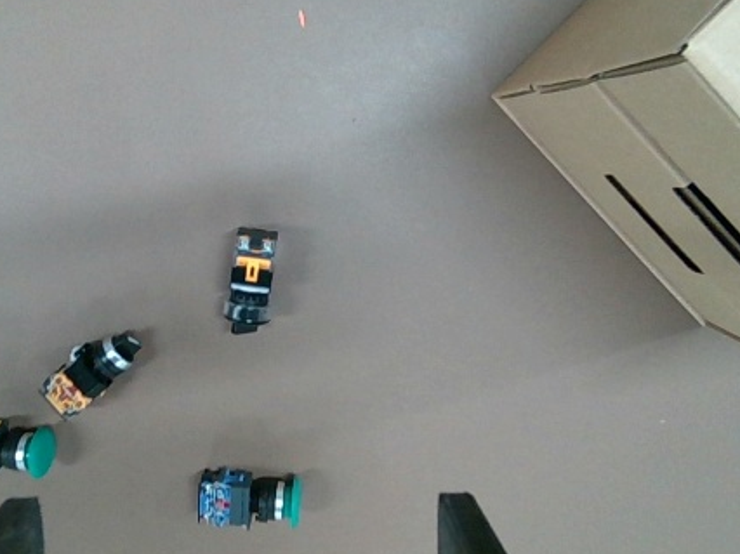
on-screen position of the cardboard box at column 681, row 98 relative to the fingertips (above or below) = above
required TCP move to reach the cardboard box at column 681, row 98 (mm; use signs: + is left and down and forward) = -168, -112, 110
